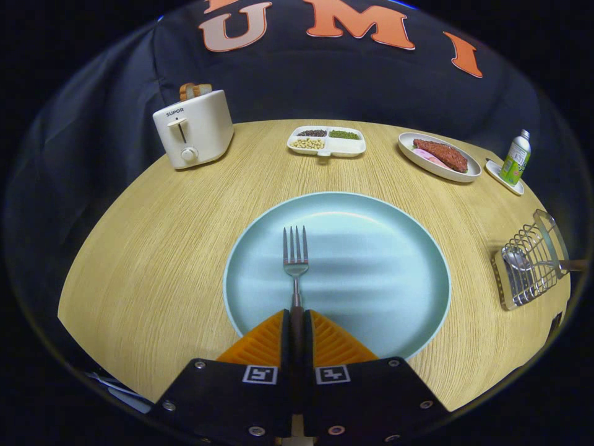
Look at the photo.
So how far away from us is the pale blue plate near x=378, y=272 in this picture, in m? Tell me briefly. Roughly 0.175 meters.
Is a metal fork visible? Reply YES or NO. YES.
